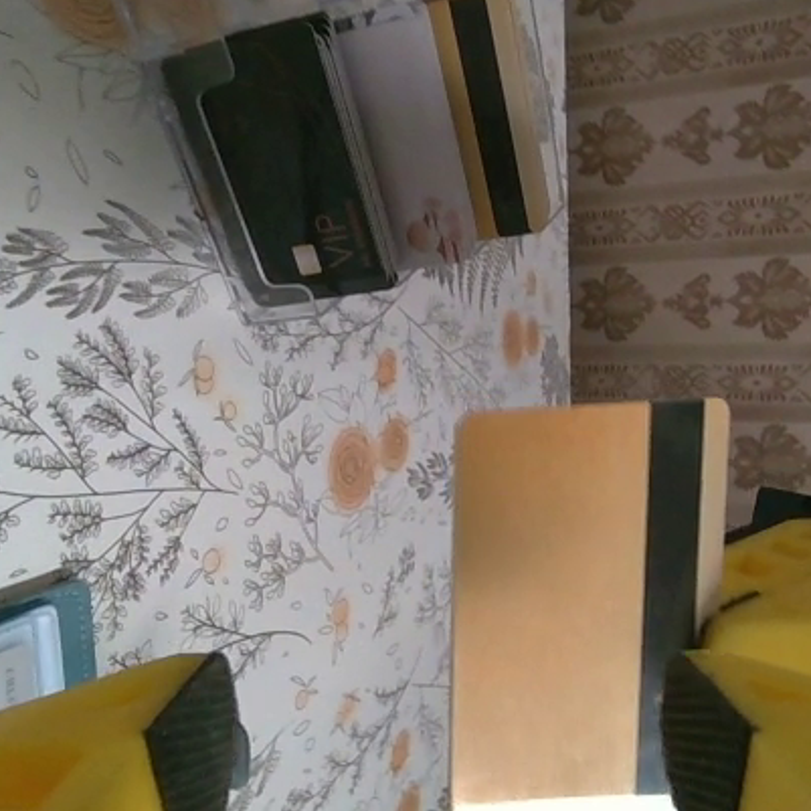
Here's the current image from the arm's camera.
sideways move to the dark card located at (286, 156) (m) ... left: 0.052
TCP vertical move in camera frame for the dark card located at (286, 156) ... up
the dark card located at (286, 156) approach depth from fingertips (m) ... 0.204
